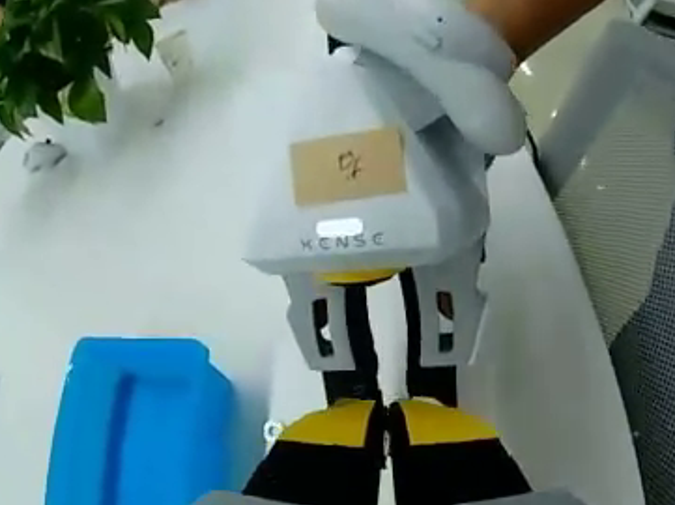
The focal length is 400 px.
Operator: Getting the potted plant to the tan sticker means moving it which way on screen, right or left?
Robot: right
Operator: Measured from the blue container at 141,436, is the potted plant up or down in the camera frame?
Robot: up
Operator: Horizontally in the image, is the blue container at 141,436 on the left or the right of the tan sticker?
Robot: left
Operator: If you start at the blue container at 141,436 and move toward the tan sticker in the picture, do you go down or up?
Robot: up
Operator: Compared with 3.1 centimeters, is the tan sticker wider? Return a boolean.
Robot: false
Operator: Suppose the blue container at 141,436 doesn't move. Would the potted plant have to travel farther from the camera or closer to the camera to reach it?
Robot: closer
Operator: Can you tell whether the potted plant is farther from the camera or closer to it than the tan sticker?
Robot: farther
